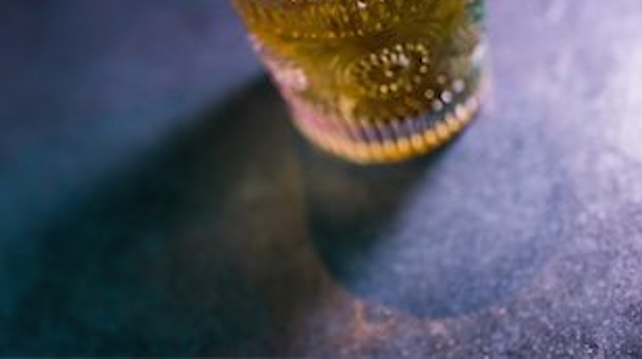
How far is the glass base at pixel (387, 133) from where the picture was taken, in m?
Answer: 0.535
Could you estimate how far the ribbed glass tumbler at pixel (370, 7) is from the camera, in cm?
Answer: 48.7
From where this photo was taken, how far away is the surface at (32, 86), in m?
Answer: 0.621
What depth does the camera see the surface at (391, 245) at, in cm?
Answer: 51.9
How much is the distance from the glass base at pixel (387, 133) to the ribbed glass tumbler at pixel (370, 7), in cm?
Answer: 6.4
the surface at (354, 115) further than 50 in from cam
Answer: no
